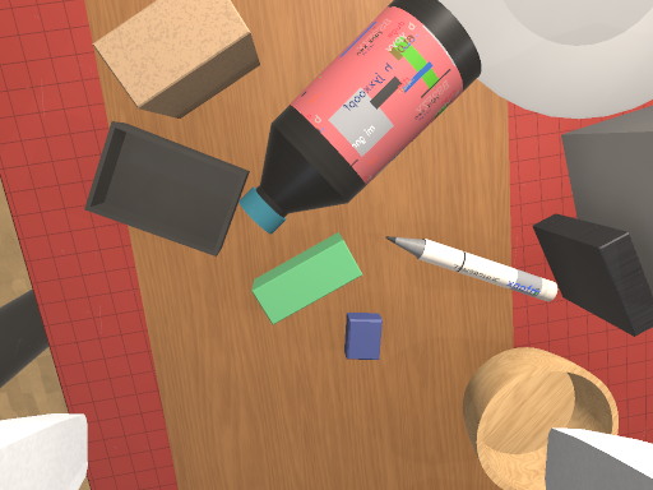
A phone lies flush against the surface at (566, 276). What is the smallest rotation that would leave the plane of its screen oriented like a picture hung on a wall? About 0°.
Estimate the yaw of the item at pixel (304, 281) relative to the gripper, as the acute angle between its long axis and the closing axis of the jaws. About 31°.
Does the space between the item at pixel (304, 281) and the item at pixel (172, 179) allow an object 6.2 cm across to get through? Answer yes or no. No.
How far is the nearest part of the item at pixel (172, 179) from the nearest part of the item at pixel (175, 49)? About 1.6 cm.
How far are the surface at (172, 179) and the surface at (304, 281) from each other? About 11.5 cm.
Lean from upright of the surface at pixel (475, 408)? About 6°.
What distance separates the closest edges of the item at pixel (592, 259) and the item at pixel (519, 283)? About 0.5 cm.
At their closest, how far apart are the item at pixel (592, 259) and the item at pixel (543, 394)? About 3.9 cm.
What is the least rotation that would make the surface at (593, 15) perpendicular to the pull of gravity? About 0°.
